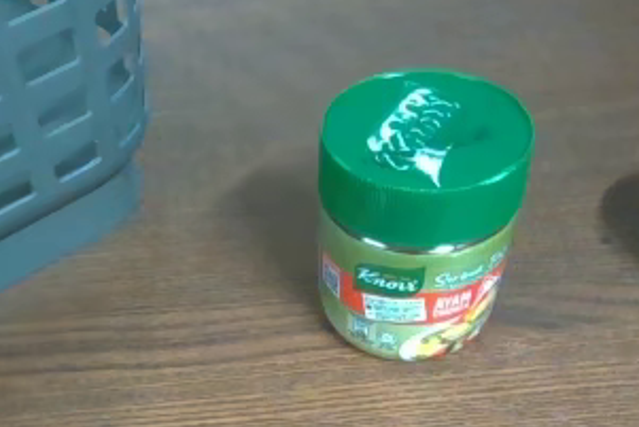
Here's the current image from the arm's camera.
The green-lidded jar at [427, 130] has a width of 6.0 cm.
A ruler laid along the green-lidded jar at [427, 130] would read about 10.1 cm.
